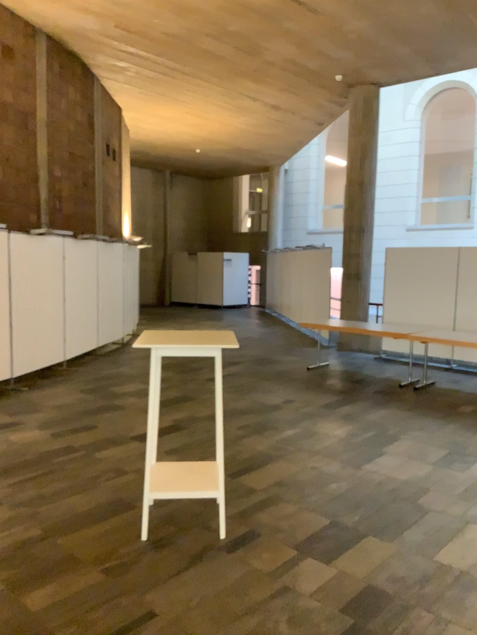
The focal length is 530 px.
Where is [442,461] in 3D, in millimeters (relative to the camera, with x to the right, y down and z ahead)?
(1688, 1246, 4395)

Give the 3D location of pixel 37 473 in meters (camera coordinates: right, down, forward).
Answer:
(-1.50, 1.23, 4.00)

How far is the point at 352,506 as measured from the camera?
3.59m

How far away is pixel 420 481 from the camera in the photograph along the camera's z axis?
4012 millimetres

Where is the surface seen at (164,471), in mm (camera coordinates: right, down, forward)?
(-467, 1023, 3385)

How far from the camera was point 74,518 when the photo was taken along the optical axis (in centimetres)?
335

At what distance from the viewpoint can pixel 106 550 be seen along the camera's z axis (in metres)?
2.99

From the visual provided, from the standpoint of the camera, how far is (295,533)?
3221 mm

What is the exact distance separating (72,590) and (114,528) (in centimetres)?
60

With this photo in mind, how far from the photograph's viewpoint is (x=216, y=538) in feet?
10.3

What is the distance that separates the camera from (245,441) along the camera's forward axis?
4.77 m

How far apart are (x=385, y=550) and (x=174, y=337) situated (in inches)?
68.3

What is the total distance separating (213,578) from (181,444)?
1.82 meters

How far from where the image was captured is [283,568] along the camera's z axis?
113 inches

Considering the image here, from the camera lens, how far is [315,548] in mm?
3062
